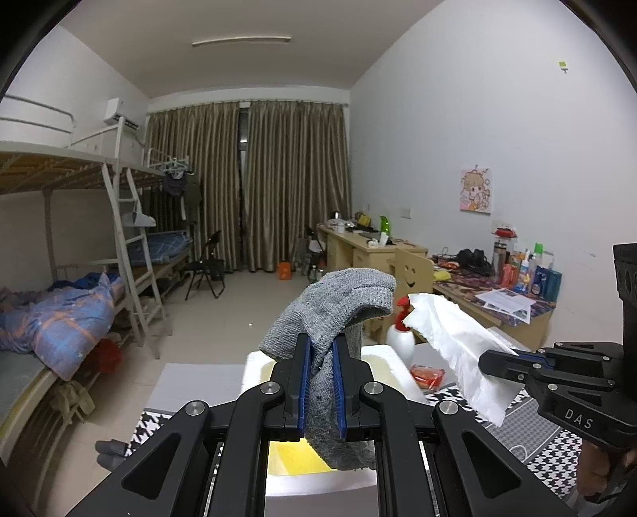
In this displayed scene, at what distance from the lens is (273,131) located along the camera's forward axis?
3.242 metres

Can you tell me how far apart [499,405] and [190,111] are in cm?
440.3

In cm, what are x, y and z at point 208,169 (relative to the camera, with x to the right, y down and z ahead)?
(-170.5, -163.0, 319.1)

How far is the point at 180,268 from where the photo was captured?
2991 millimetres

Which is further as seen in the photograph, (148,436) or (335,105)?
(335,105)

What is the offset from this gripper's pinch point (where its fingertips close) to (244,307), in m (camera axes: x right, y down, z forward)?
(-0.810, 0.295, 2.398)

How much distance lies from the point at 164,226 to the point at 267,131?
7.176 feet

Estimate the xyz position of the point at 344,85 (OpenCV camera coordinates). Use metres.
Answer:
(0.405, -3.156, 3.115)

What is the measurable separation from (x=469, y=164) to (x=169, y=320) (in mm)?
2942

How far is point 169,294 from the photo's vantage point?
8.977 feet

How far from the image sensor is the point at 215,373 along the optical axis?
448 mm

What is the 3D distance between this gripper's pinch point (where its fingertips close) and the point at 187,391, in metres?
0.405

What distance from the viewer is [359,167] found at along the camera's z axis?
10.921ft

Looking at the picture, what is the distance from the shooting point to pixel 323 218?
3.823 metres

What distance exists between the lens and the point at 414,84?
171.2cm

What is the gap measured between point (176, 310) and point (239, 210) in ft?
6.195

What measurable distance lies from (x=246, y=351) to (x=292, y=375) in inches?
72.94

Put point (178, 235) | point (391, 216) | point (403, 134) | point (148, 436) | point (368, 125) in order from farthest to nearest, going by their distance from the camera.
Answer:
point (178, 235)
point (368, 125)
point (391, 216)
point (403, 134)
point (148, 436)

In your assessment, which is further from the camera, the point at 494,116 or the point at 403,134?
the point at 403,134

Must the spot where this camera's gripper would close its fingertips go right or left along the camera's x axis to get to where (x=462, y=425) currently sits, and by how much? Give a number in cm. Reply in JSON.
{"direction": "right", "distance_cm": 4.3}

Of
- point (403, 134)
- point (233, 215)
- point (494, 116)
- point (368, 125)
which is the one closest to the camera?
point (494, 116)

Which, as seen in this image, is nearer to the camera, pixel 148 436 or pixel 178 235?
pixel 148 436

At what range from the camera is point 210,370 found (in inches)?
18.03

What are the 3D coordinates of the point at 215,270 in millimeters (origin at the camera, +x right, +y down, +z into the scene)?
(-1427, -85, 3118)

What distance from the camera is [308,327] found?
0.120m

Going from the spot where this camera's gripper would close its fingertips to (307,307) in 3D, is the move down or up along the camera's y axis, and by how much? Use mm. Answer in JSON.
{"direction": "up", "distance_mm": 19}

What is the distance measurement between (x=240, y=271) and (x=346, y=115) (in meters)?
3.154
